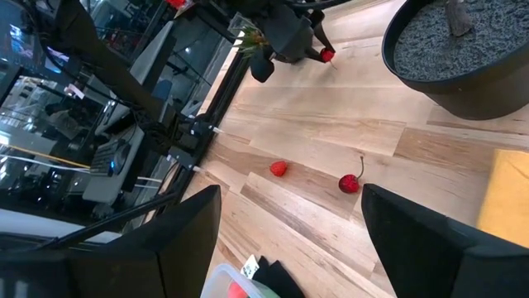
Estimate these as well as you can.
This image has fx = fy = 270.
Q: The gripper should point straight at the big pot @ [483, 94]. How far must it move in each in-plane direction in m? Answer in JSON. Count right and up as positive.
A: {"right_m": 0.154, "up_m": 0.023}
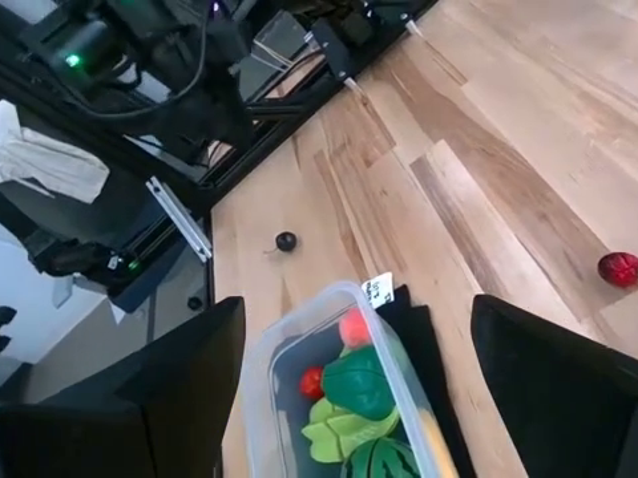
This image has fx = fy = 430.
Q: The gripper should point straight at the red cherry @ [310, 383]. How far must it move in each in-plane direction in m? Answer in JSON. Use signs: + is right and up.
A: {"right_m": -0.023, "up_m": -0.177}
